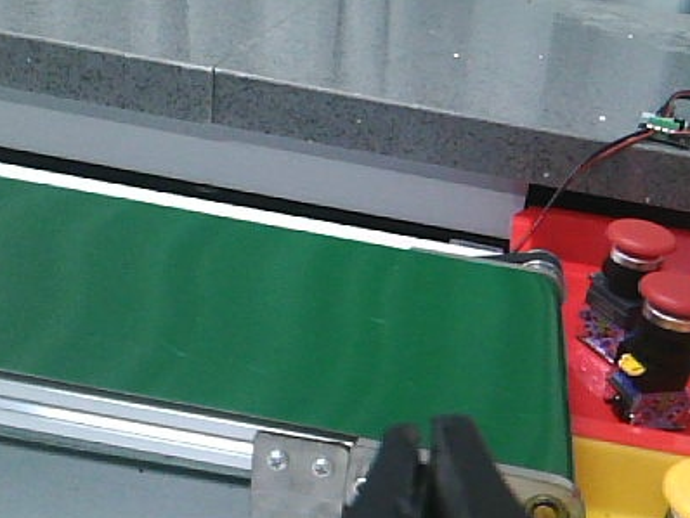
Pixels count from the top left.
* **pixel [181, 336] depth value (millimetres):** 337
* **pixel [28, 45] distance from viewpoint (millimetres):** 590
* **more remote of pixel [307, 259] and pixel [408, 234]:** pixel [408, 234]
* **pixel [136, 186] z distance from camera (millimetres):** 638
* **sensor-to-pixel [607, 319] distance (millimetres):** 471
